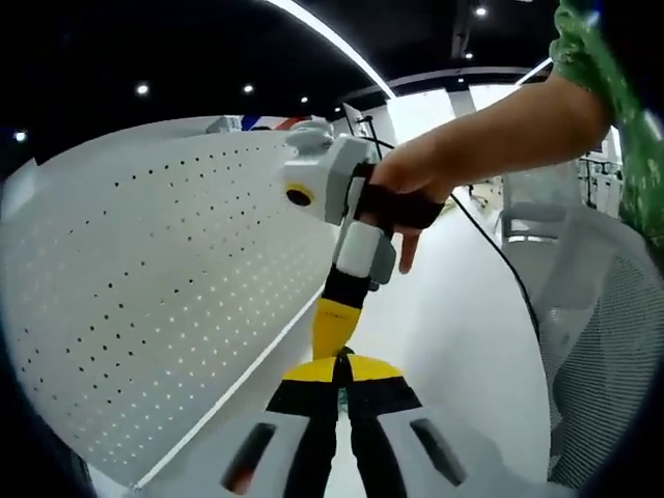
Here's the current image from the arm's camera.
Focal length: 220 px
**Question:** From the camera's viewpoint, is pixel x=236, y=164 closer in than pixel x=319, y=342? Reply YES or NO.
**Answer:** NO

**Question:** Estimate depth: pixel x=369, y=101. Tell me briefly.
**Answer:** Along the camera's viewing axis, pixel x=369, y=101 is 463.1 cm out.

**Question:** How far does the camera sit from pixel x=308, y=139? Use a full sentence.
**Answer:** The distance from the camera to pixel x=308, y=139 comes out to 16.0 cm.

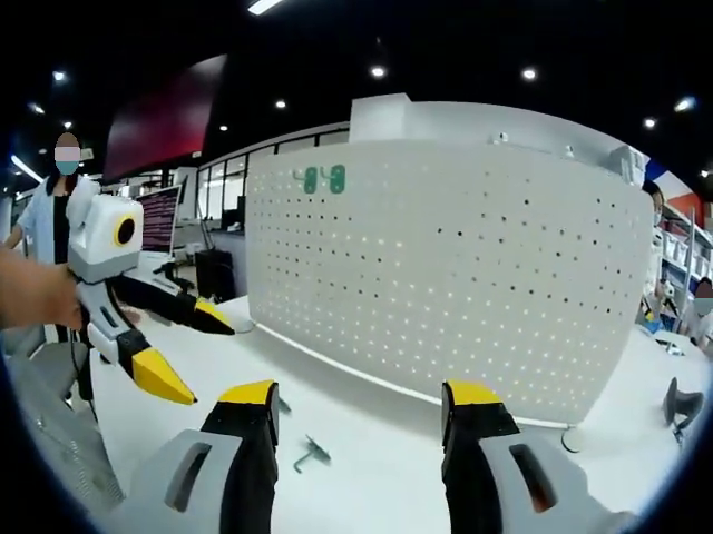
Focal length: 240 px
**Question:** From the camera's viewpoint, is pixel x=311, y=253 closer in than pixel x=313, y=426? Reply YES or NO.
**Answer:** NO

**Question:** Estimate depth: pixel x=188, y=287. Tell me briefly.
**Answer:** Along the camera's viewing axis, pixel x=188, y=287 is 254.6 cm out.

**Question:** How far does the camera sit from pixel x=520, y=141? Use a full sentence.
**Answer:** The distance from the camera to pixel x=520, y=141 comes out to 185.3 cm.

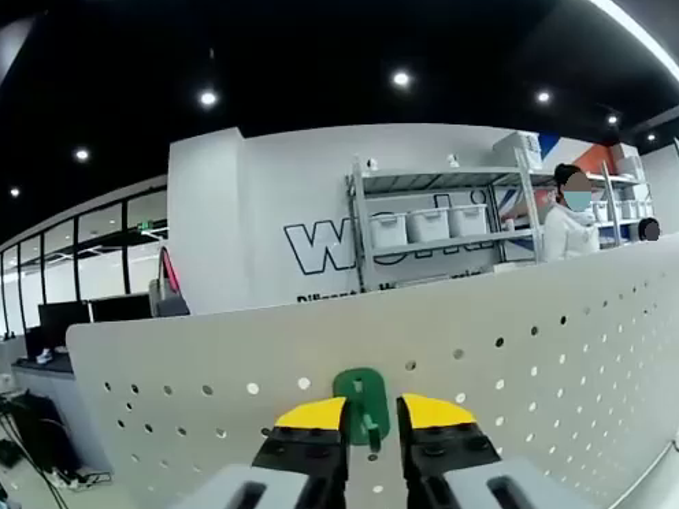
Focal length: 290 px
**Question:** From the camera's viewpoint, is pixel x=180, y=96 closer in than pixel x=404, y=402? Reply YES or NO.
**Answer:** NO

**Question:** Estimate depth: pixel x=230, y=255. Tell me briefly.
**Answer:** Along the camera's viewing axis, pixel x=230, y=255 is 229.0 cm out.

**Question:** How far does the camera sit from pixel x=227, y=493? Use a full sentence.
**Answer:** The distance from the camera to pixel x=227, y=493 comes out to 4.4 cm.

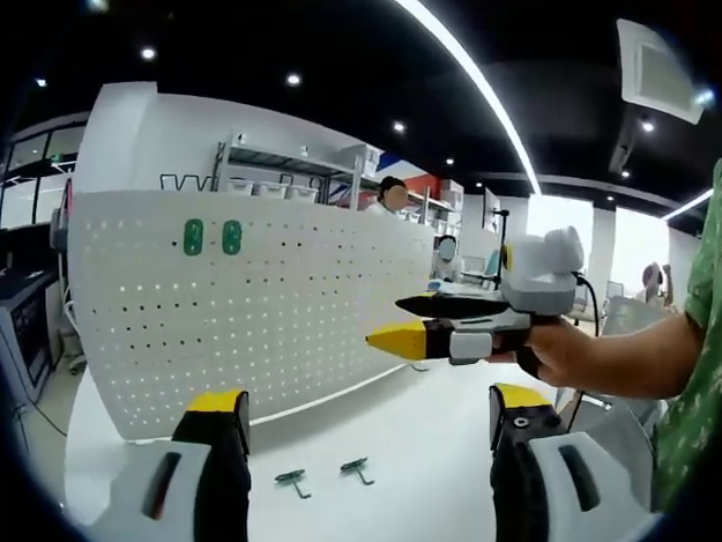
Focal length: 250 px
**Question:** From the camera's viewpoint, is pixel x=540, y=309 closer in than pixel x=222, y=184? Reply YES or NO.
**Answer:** YES

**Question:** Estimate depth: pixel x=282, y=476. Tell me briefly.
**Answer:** Along the camera's viewing axis, pixel x=282, y=476 is 23.0 cm out.

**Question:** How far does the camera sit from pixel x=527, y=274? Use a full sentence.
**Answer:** The distance from the camera to pixel x=527, y=274 comes out to 16.0 cm.

